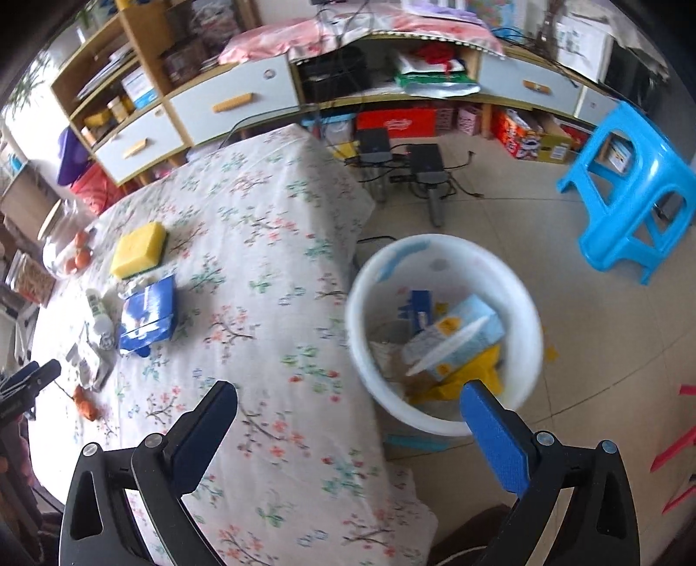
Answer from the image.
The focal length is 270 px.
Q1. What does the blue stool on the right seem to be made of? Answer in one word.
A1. Plastic

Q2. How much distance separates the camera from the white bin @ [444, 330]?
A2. Its depth is about 10.7 inches.

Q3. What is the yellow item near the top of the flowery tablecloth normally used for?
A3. It is normally used for scrubbing and cleaning dishes or surfaces.

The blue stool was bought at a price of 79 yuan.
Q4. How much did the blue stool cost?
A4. 79 yuan

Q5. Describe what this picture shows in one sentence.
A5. Two gripper jaws with blue pads reach over a room with a table under a floral cloth, a round white bin holding some wrappers and packaging, a blue stool, and drawers and shelves along the back.

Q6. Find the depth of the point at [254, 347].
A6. It's about 8.5 inches away.

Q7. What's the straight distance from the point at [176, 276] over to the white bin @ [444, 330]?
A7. About 12.0 inches apart.

